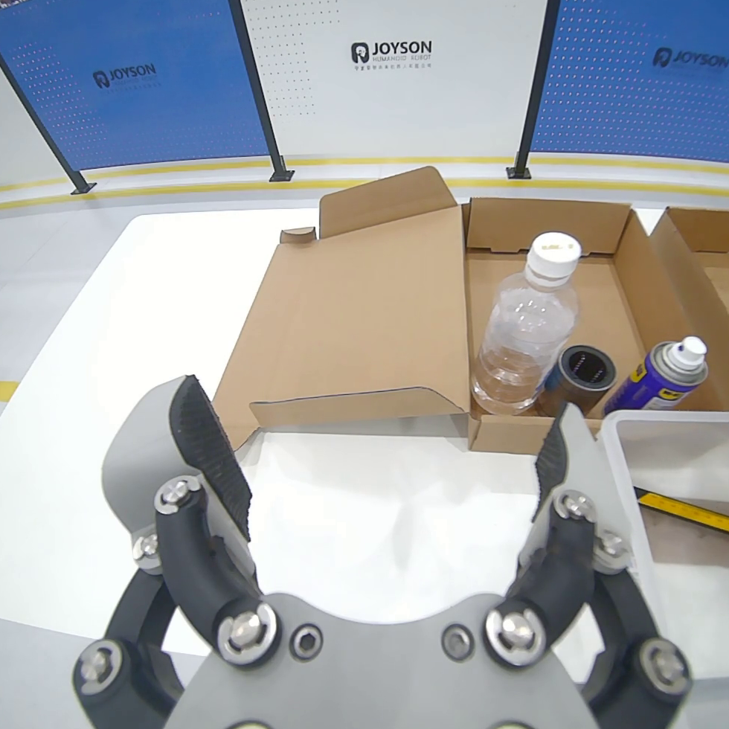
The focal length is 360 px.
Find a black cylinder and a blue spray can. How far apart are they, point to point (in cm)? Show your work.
Black cylinder: at (586, 370), depth ≈ 32.2 cm
Blue spray can: at (660, 375), depth ≈ 27.8 cm
Offset in the image plane ≈ 3.8 cm
Depth offset = 32.2 − 27.8 = 4.4 cm
Total distance = √(offset in the image plane² + depth offset²) = √(3.8² + 4.4²) = 5.8 cm
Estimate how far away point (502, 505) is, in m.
0.32
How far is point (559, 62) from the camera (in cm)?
165.3
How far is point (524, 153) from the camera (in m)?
2.04
